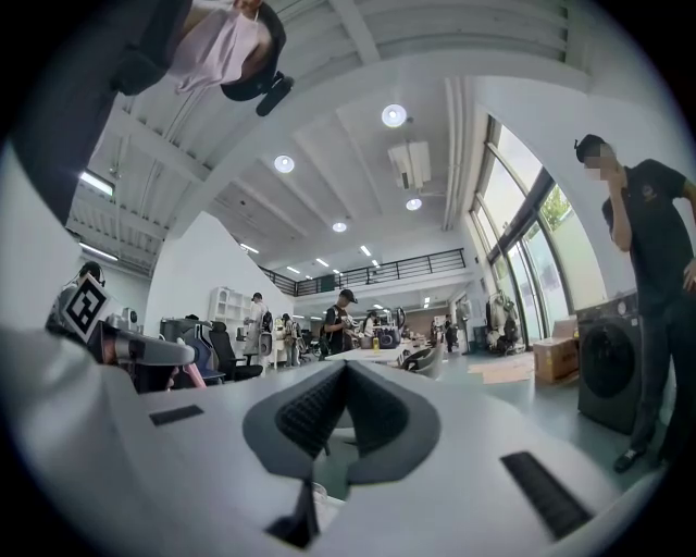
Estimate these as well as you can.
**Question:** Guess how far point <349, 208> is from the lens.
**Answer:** 523.2 cm.

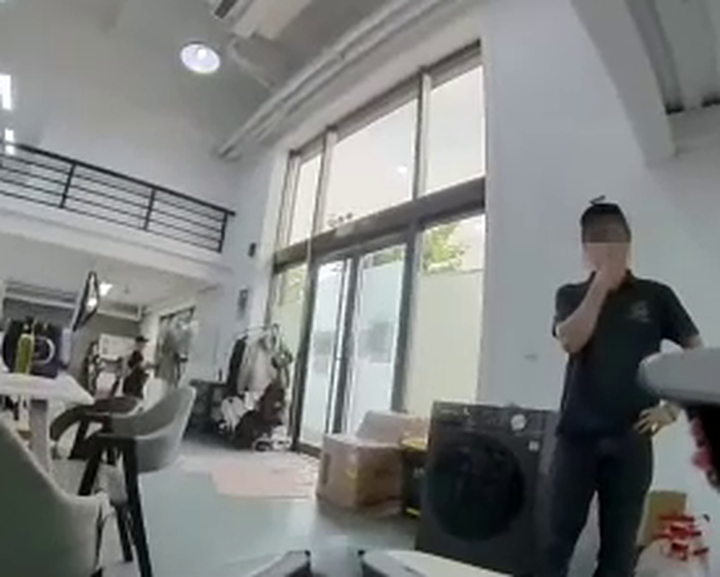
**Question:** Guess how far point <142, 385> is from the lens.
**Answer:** 483.9 cm.

